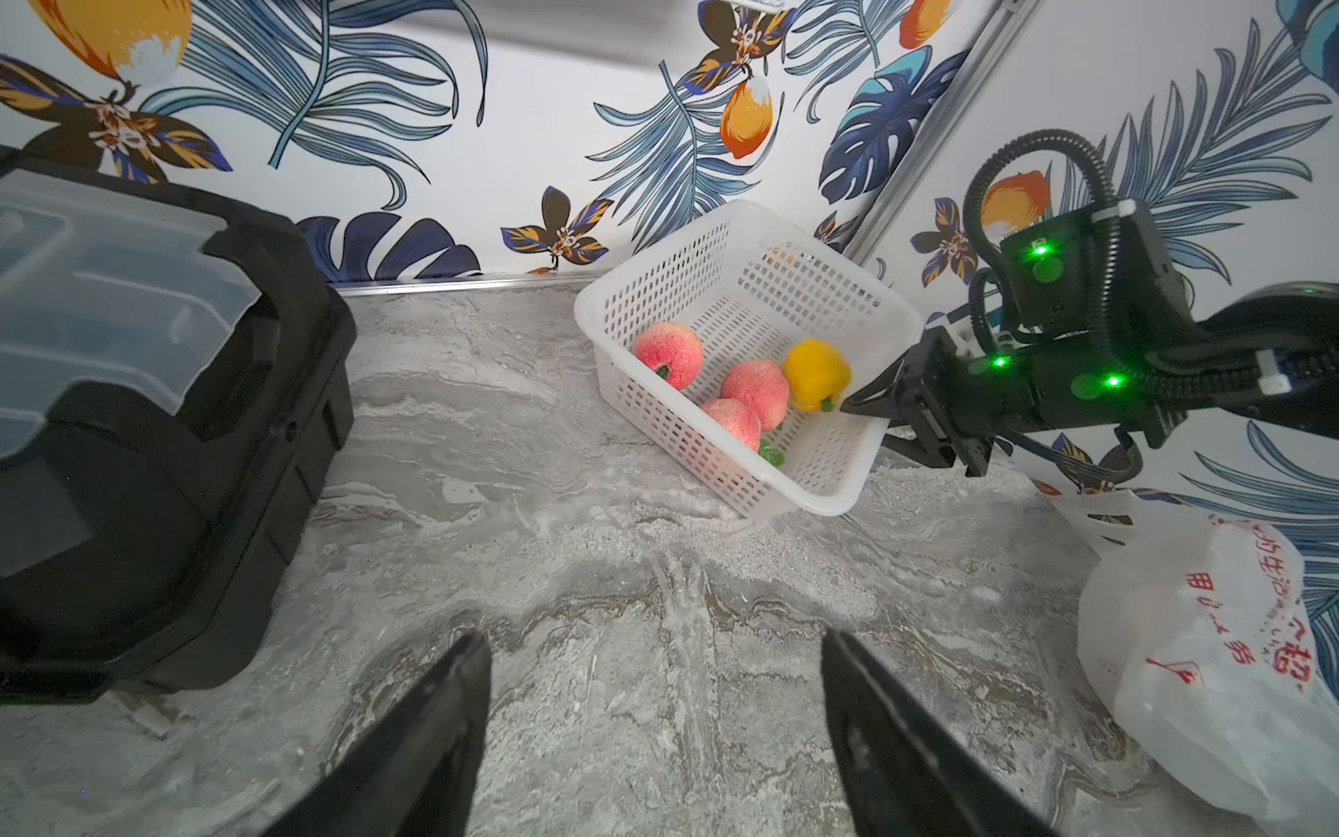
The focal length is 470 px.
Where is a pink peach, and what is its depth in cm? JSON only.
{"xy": [755, 381], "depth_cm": 49.1}
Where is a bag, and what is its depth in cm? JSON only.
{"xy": [1197, 646], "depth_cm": 32.3}
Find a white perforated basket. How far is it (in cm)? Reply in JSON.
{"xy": [741, 277], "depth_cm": 65.6}
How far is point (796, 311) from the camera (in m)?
0.64
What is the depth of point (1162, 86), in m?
0.48
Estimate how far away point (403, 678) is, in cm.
28.6
